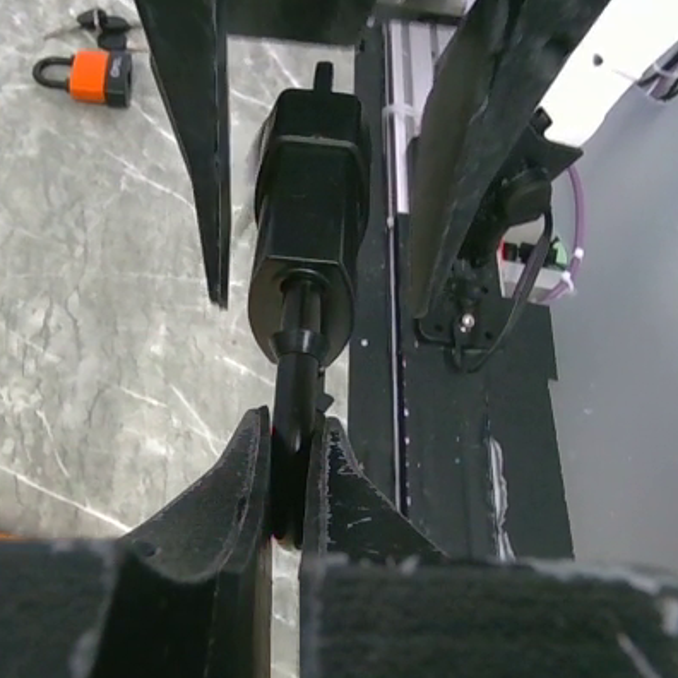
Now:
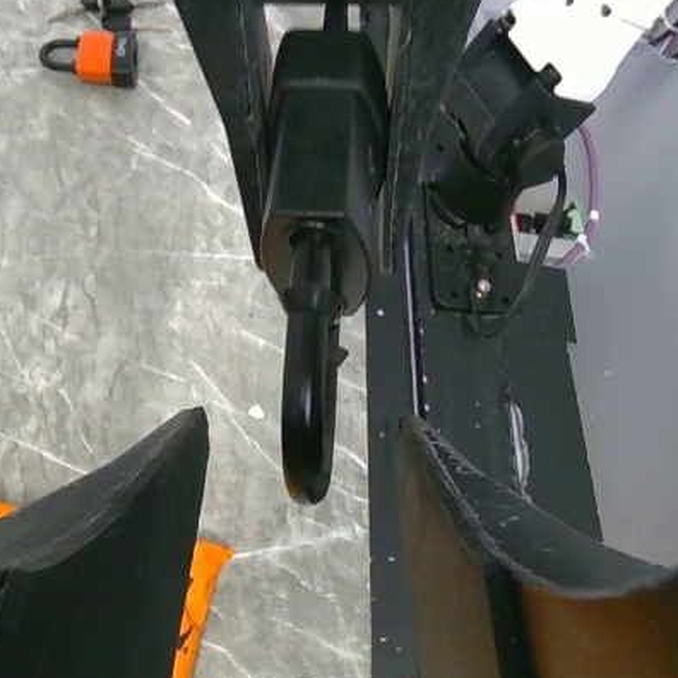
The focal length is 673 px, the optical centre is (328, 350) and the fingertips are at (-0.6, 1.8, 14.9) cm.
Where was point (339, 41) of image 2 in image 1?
[332, 102]
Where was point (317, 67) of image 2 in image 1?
[313, 124]
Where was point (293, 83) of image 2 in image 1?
[290, 137]
